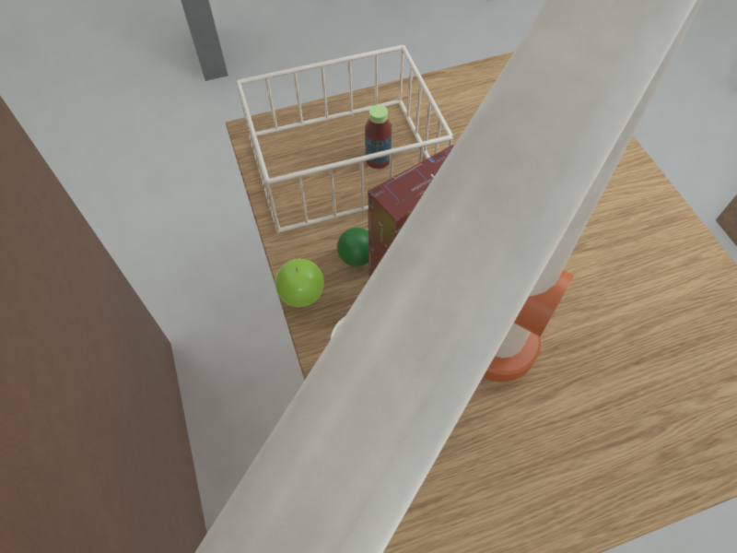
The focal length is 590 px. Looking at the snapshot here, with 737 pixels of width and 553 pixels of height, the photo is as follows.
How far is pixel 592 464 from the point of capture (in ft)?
2.578

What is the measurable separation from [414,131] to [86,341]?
0.685 metres

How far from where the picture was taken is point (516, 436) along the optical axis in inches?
31.74

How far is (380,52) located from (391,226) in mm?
444

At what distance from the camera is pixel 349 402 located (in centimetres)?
23.0

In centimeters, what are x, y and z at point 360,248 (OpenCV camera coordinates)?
(-1.2, -4.3, 90.3)

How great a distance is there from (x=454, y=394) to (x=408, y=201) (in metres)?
0.503

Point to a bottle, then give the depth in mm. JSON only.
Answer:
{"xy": [378, 135], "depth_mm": 990}

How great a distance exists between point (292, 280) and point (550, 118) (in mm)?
639

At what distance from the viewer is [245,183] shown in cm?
104.3

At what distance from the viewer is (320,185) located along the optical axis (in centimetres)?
103.9

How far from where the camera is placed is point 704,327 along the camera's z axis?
0.890m

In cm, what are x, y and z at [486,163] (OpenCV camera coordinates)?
(5.1, -4.9, 25.4)

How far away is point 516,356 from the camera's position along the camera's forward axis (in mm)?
830

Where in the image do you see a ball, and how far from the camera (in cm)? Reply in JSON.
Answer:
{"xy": [354, 247], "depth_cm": 90.2}

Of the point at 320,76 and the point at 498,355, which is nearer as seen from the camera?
the point at 498,355

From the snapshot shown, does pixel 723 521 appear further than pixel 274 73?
Yes

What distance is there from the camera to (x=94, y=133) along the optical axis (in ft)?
7.172

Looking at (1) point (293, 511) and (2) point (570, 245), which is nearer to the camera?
(1) point (293, 511)
